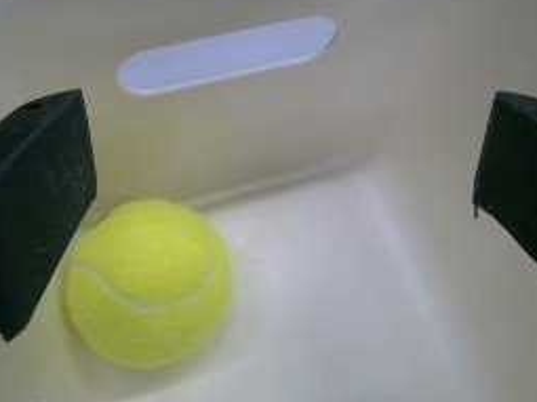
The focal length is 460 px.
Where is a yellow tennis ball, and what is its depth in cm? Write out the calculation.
Location: (148, 283)
Endpoints: (64, 284), (232, 284)
Size in the image = 232 - 64 = 168 px
Real size ≈ 6.9 cm
Distance = focal length × real size / size in the image = 460 × 6.9 / 168 = 18.9 cm
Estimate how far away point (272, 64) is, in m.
0.185
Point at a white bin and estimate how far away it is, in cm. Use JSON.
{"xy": [462, 28], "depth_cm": 16.5}
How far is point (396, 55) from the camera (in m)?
0.190
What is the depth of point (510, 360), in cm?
19.6
